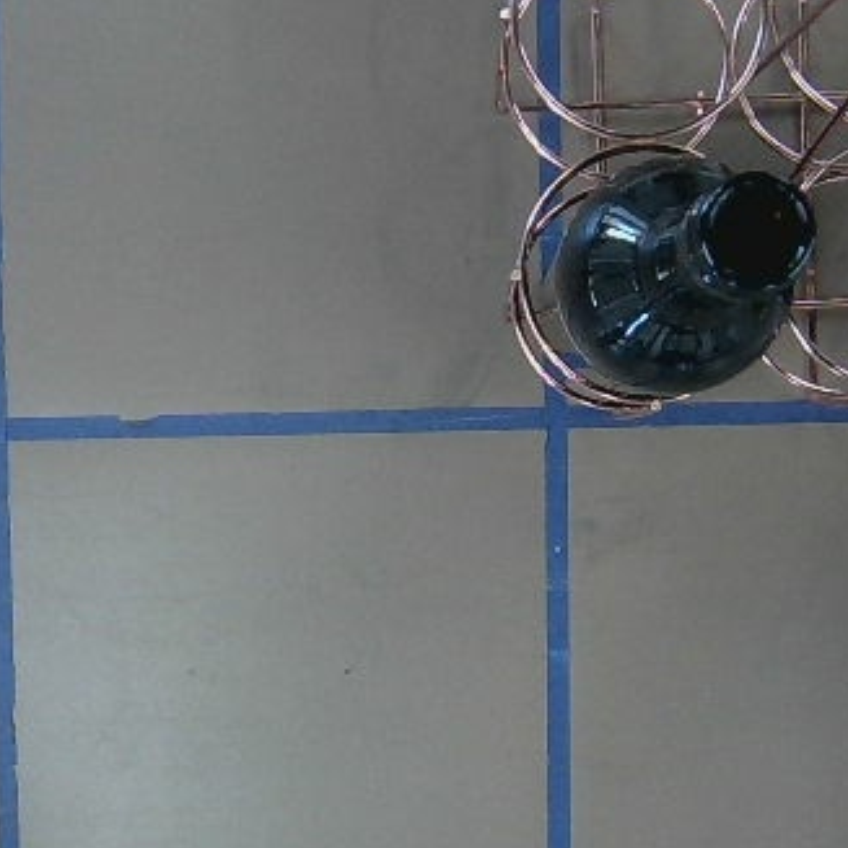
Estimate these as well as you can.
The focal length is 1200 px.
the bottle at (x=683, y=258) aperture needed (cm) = 7
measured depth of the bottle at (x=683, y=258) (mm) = 279
